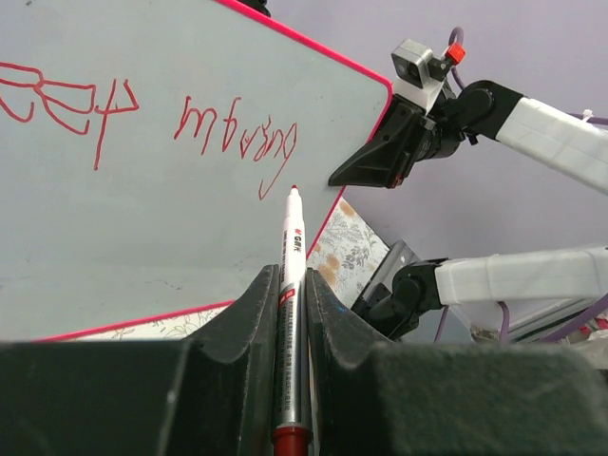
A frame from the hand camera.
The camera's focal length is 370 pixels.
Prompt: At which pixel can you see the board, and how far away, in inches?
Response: (237, 133), 12.2 inches

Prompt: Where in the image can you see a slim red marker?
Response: (293, 266)

